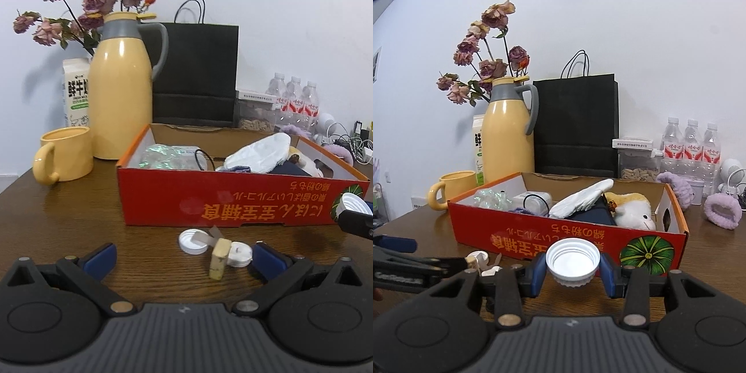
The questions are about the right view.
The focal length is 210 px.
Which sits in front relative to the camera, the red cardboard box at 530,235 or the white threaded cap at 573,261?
The white threaded cap.
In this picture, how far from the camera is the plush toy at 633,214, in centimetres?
27.8 centimetres.
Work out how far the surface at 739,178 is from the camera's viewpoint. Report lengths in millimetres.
457 millimetres.
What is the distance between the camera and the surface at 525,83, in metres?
0.698 metres.
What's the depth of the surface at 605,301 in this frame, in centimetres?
19.1 centimetres.
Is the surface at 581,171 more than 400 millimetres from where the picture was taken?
Yes.
